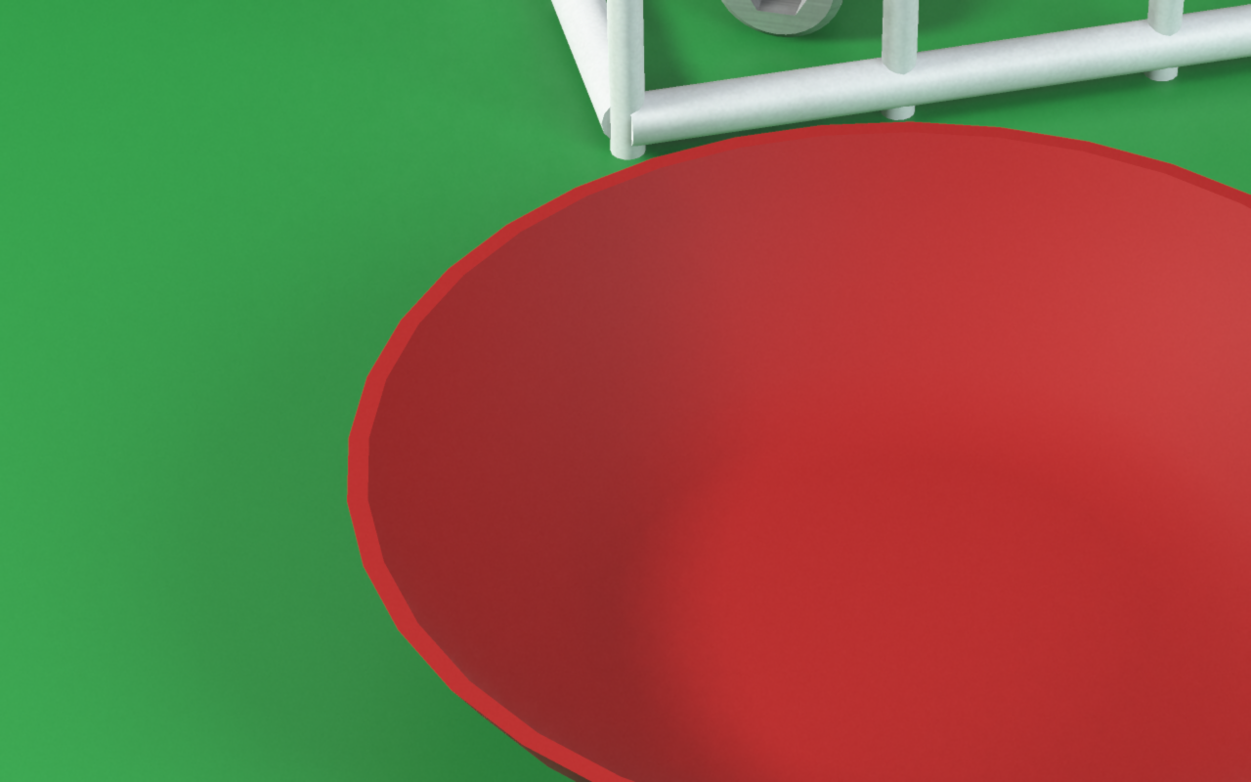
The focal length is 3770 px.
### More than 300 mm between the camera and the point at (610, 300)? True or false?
True.

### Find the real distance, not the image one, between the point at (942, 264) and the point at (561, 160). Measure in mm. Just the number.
88

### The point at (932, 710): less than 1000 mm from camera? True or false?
True.

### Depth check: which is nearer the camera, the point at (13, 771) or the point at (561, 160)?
point at (13, 771)

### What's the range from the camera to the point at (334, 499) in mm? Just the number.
596

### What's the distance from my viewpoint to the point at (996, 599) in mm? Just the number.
569

